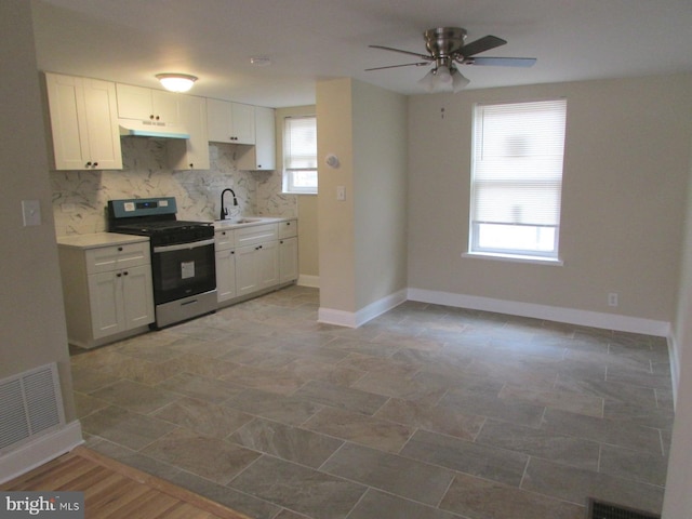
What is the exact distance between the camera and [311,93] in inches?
204

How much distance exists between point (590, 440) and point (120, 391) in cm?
301

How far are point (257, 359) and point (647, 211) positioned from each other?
364cm

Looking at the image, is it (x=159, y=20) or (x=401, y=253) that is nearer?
(x=159, y=20)

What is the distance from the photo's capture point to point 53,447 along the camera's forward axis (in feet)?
8.45

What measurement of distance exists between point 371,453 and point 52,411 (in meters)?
1.71

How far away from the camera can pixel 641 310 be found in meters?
4.49

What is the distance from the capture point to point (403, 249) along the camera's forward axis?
5594 millimetres

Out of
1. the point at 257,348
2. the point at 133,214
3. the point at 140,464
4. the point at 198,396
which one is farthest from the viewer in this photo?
the point at 133,214

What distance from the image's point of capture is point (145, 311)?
178 inches

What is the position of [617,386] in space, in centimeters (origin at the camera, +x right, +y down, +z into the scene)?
(191, 89, 343)

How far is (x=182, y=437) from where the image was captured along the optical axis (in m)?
2.81

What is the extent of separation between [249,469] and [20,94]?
2.16m

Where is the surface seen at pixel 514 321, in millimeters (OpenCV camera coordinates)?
(1688, 624, 4895)

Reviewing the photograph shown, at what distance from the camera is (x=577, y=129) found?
179 inches

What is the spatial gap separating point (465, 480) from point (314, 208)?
4.40m

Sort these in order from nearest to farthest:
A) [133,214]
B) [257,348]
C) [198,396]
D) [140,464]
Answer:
[140,464] → [198,396] → [257,348] → [133,214]

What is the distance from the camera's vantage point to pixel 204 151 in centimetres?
546

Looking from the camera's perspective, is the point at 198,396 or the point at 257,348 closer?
the point at 198,396

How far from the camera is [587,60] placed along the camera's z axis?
364cm

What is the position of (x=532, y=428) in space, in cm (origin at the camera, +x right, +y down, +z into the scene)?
(110, 100, 288)

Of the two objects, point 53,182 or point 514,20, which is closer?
point 514,20

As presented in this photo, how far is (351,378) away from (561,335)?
2141 mm
